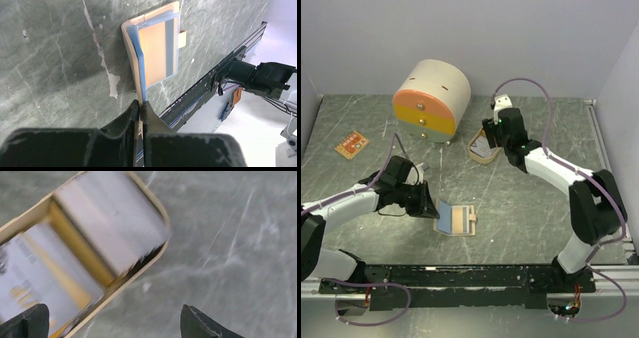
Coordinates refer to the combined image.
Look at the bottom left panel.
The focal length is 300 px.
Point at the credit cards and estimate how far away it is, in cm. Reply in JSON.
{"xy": [28, 276], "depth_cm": 25.1}
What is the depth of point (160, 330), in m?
0.296
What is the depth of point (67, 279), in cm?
25.7
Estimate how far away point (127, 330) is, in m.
0.288
